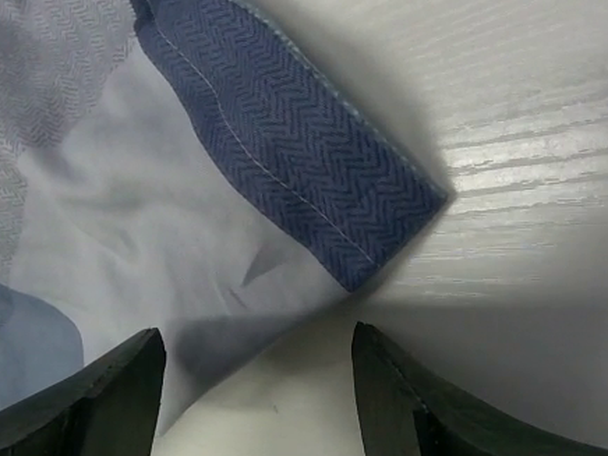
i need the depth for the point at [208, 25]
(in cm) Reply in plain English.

Measured from the camera, the point at [208, 25] is 15.8 cm away.

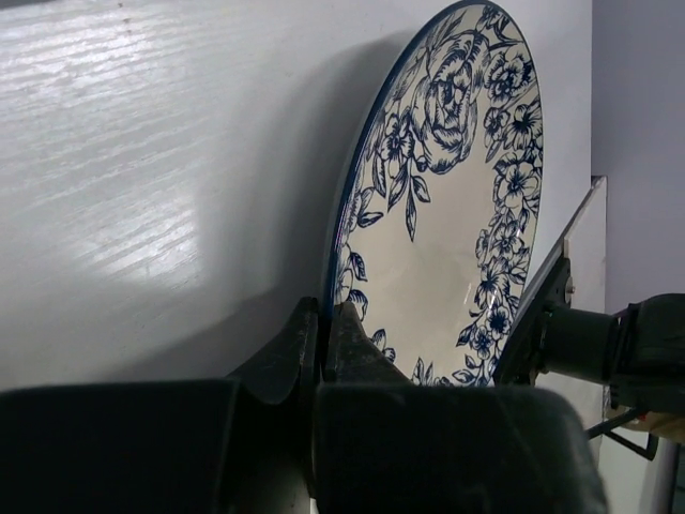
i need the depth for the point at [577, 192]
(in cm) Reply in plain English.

Measured from the camera, the point at [577, 192] is 46.9 cm away.

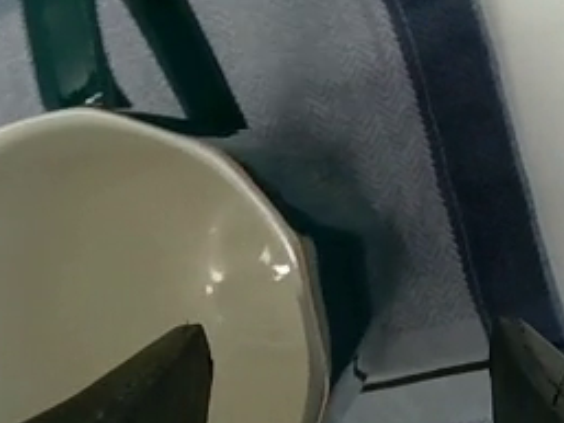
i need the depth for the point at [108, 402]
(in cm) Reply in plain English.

Measured from the camera, the point at [108, 402] is 10.7 cm away.

